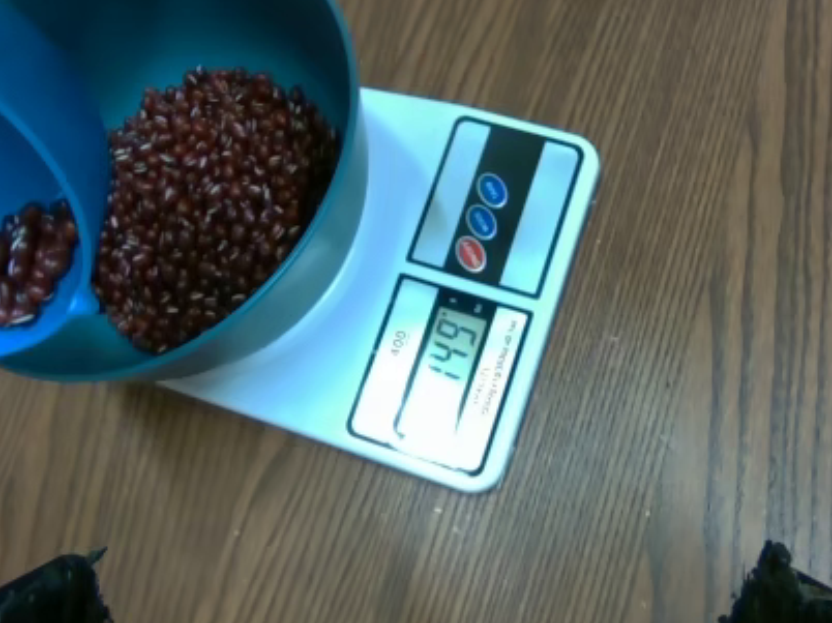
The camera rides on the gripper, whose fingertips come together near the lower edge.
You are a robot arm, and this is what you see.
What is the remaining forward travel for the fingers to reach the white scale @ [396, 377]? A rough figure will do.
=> Roughly 0.16 metres.
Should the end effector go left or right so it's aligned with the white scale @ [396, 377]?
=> Hmm, left.
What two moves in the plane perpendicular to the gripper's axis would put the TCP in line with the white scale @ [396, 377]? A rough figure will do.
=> Go 0.01 metres to the left and 0.05 metres down.
